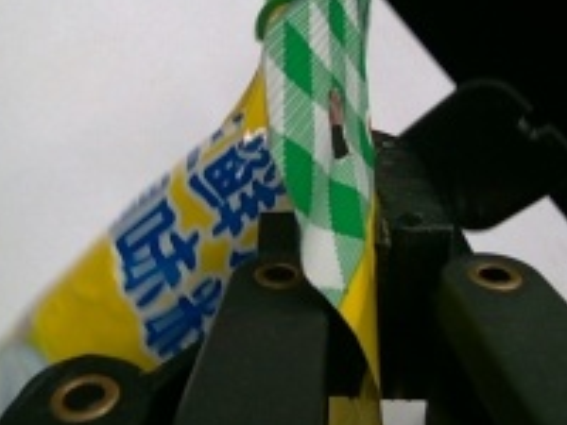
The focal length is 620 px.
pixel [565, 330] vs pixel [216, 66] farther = pixel [216, 66]
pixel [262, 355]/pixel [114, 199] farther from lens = pixel [114, 199]
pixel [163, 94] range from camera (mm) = 368
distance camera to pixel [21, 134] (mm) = 301
